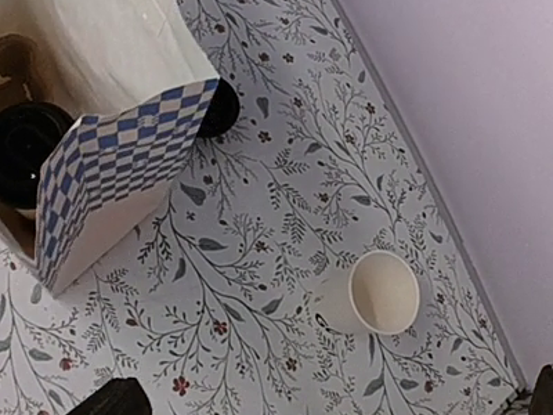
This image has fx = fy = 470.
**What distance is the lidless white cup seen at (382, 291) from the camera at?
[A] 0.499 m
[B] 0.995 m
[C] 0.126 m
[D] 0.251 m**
[A]

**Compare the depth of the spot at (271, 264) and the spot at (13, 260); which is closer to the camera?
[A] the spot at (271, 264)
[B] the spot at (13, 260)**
[B]

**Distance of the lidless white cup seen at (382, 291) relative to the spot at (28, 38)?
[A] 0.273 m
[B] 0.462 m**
[B]

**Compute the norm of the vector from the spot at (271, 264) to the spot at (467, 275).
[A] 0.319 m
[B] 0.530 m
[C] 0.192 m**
[A]

